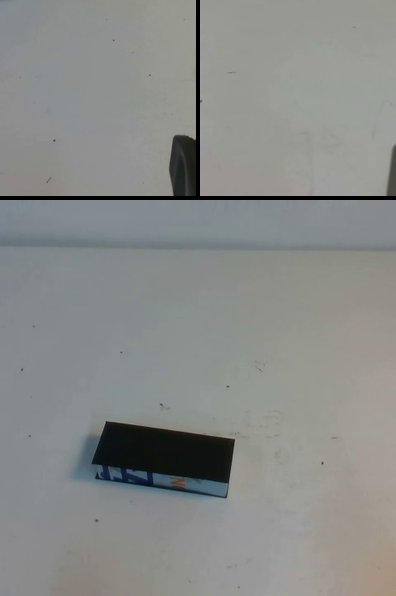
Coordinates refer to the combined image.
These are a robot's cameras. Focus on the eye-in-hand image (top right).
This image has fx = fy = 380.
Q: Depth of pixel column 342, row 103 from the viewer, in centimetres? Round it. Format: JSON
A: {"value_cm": 33}
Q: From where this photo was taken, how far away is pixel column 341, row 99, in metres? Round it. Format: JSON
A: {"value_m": 0.33}
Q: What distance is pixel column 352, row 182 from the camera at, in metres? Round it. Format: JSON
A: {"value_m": 0.27}
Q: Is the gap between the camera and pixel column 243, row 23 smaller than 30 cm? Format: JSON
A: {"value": false}
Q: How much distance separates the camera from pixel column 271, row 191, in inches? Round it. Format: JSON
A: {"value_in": 10}
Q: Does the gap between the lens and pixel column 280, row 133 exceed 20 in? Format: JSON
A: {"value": false}
